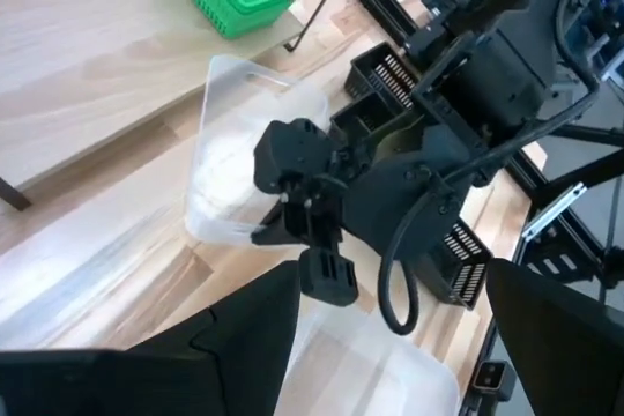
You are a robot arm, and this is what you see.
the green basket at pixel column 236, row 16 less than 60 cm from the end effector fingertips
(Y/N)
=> Y
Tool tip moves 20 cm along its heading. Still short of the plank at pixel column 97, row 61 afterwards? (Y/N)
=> Y
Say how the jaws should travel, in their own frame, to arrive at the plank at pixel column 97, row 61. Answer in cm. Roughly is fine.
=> 27 cm left / 7 cm up / 29 cm forward
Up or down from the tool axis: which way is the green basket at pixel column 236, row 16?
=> up
